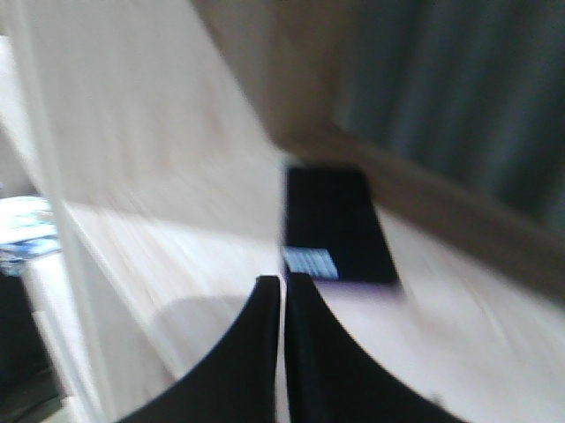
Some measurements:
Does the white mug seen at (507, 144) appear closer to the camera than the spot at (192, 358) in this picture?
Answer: Not visible
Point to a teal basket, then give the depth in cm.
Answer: Not in view
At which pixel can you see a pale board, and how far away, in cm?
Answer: (177, 221), 33 centimeters
